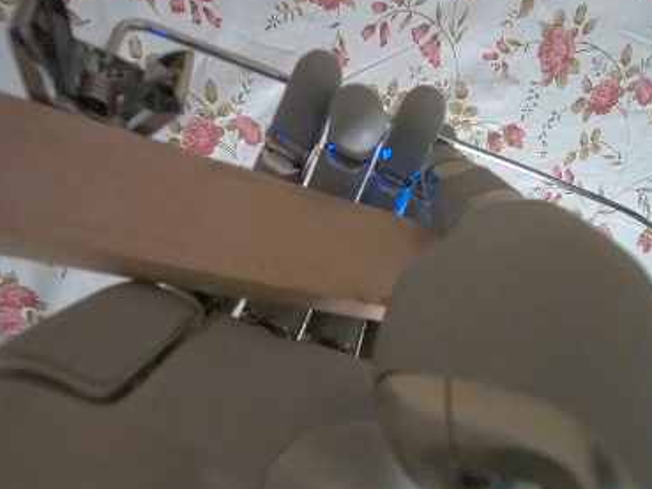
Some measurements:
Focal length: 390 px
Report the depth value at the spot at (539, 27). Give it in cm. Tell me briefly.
Depth: 53.5cm.
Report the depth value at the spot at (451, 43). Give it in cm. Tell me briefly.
Depth: 52.9cm.
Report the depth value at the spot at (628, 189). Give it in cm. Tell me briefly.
Depth: 64.2cm.
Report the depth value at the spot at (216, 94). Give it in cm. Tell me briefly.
Depth: 51.9cm.
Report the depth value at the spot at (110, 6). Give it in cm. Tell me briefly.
Depth: 46.9cm.
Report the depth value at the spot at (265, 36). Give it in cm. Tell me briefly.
Depth: 50.1cm.
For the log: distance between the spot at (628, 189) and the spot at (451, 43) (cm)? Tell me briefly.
Close to 38.7cm.
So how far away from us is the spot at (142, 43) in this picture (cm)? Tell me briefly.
The camera is 48.7cm from the spot at (142, 43).
